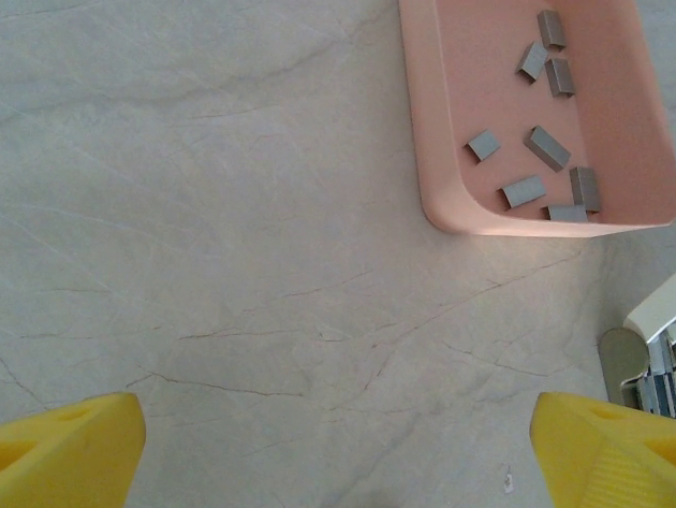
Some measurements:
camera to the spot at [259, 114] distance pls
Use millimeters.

approx. 199 mm

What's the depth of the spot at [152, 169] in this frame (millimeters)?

approx. 178 mm

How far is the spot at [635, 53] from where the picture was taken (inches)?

approx. 9.1 in

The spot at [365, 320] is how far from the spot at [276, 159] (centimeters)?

approx. 8.5 cm

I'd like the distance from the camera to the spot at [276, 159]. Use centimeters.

approx. 19.6 cm

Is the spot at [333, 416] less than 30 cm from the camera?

yes

